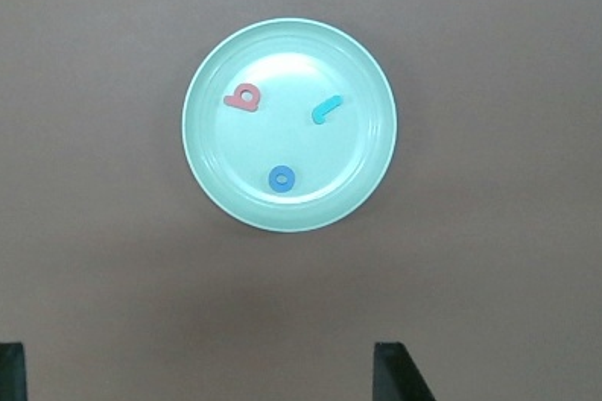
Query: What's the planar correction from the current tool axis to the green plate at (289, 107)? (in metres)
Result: Right 0.058 metres, then up 0.051 metres.
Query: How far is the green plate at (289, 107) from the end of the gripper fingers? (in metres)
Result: Approx. 0.412 metres.
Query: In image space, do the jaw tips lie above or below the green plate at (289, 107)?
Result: Below.
